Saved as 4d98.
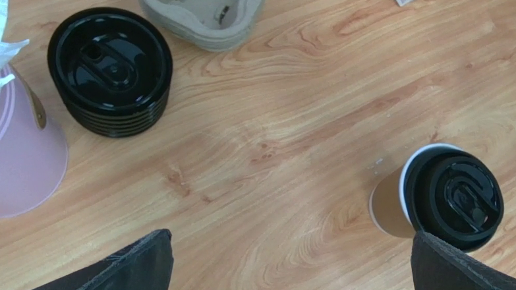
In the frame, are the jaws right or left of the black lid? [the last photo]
right

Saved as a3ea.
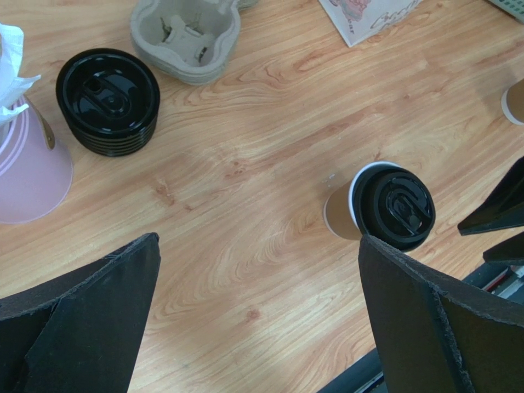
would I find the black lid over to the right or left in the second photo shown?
left

